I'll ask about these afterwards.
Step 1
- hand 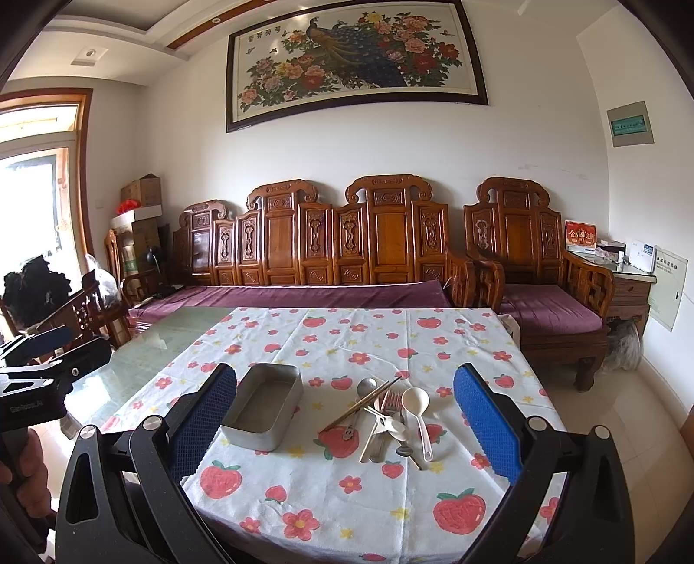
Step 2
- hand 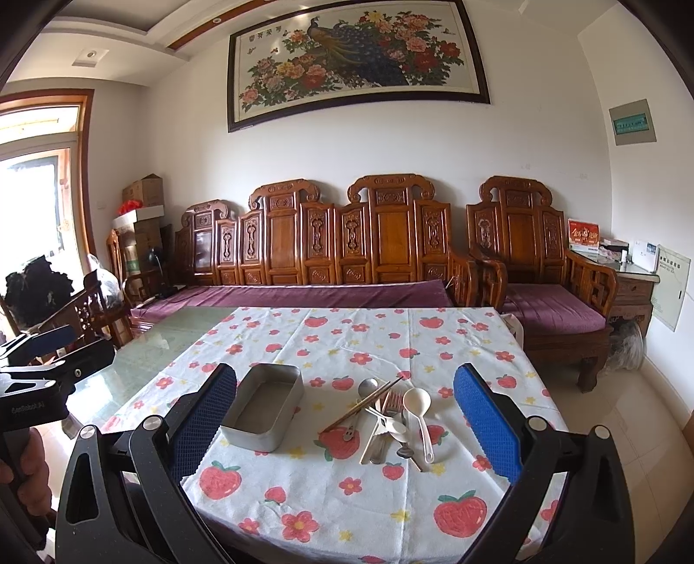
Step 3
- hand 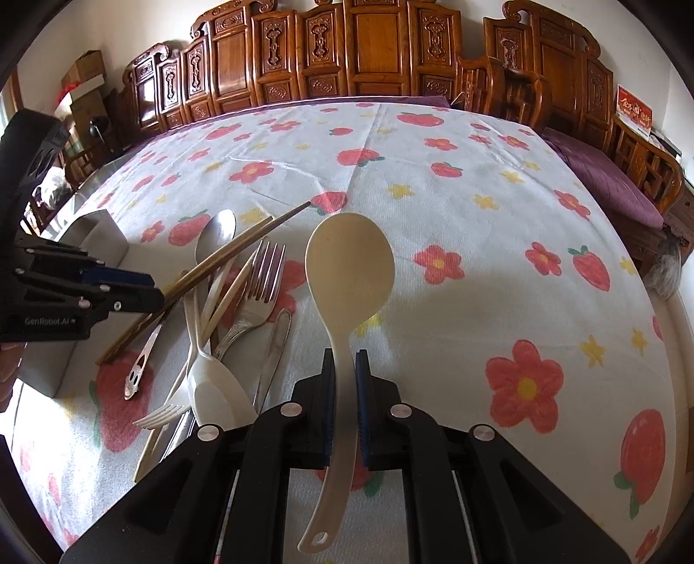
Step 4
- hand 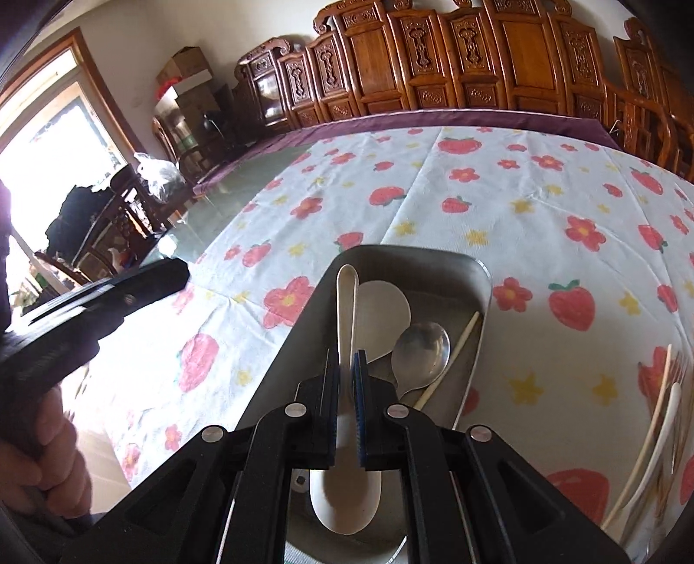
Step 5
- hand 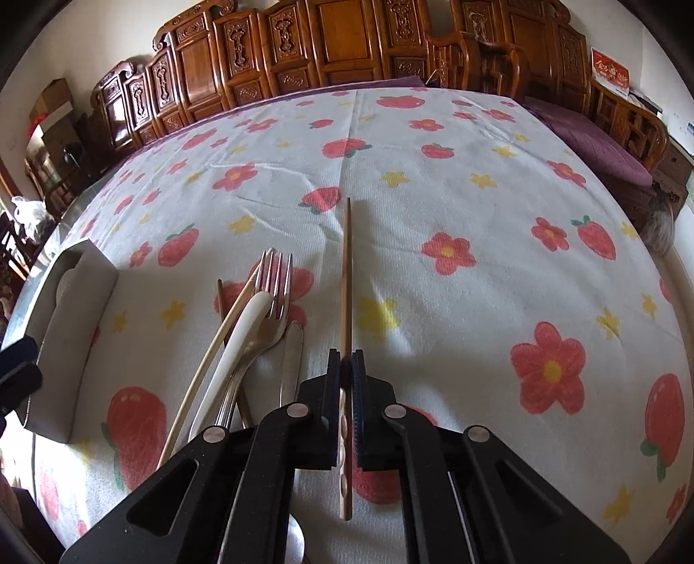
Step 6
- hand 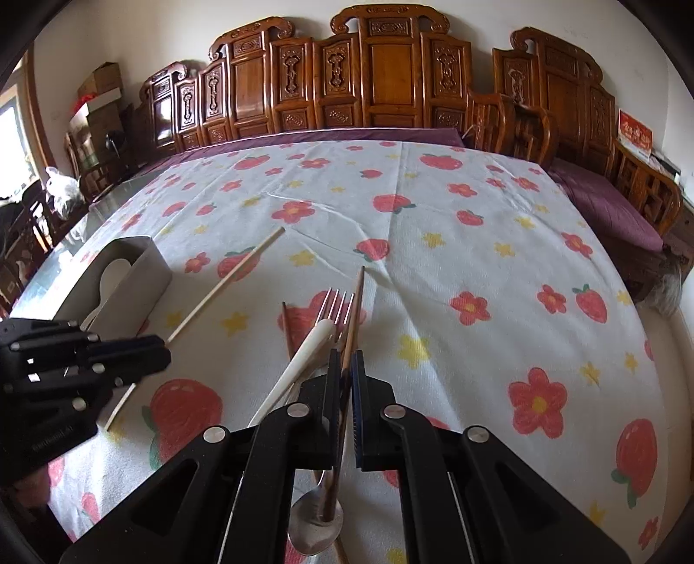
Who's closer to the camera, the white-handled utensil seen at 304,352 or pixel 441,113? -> The white-handled utensil seen at 304,352.
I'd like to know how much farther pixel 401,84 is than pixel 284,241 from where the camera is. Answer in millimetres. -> 577 mm.
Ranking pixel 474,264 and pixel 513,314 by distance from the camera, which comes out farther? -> Pixel 474,264.
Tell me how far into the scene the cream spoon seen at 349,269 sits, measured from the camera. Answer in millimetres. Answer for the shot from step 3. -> 134 mm.
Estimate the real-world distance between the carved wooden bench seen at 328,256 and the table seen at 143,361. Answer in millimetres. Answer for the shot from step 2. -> 1190 mm.
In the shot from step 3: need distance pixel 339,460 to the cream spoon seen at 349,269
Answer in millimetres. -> 88 mm.
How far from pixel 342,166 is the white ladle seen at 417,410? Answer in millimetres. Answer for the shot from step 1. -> 1481 mm.
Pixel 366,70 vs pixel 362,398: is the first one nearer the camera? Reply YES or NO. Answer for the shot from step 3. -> NO.
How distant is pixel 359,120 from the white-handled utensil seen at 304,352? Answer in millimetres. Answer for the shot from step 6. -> 1153 mm.
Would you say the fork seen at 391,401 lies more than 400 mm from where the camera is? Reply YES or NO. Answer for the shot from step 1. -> YES.
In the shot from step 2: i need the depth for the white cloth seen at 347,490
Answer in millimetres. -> 325 mm.
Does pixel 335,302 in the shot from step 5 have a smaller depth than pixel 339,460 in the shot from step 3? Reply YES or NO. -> NO.
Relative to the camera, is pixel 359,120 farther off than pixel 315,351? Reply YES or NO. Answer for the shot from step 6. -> YES.
